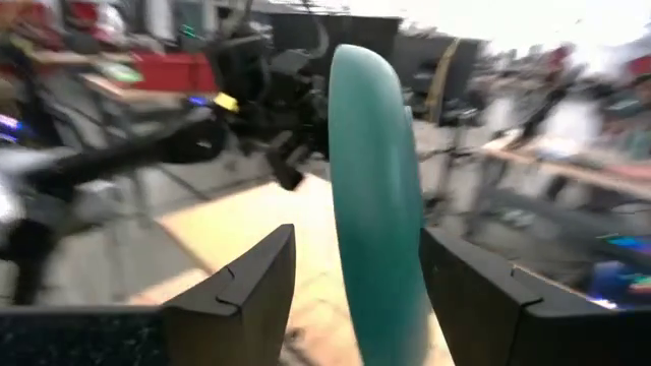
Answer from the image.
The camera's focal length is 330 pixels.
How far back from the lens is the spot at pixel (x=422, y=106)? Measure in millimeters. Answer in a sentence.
The camera is separated from the spot at pixel (x=422, y=106) by 2576 mm.
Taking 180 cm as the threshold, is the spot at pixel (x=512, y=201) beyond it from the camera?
Yes
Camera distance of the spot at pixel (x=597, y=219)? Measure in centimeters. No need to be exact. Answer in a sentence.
In this image, the depth of the spot at pixel (x=597, y=219) is roughly 205 cm.
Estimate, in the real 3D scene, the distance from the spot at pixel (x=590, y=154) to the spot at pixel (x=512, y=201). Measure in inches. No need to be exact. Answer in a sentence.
A straight line from the spot at pixel (x=590, y=154) to the spot at pixel (x=512, y=201) would be 23 in long.
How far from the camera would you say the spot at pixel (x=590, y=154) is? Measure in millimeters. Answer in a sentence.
In this image, the depth of the spot at pixel (x=590, y=154) is roughly 2186 mm.
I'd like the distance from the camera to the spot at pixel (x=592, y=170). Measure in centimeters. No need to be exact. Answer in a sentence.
In this image, the depth of the spot at pixel (x=592, y=170) is roughly 198 cm.
